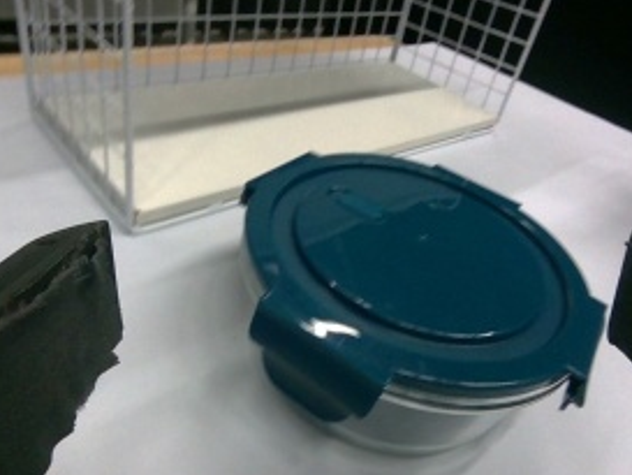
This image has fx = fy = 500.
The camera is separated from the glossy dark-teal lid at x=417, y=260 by twenty centimetres.
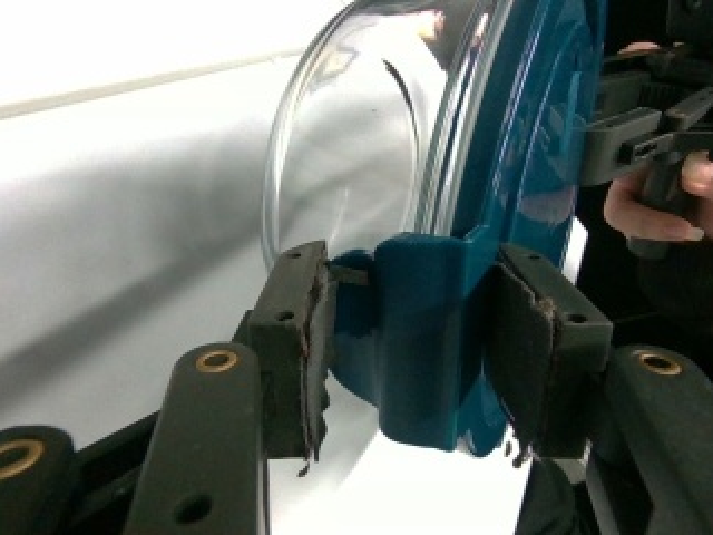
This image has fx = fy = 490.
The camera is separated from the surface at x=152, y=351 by seventeen centimetres.
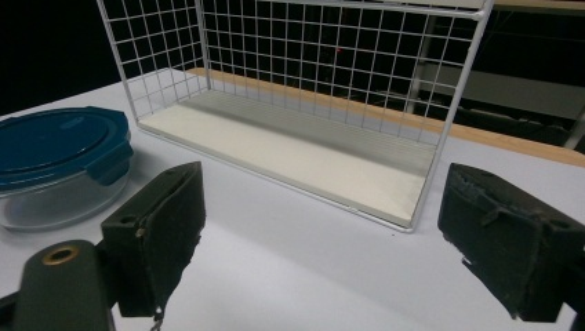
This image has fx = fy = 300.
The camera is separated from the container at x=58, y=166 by twenty-five centimetres.
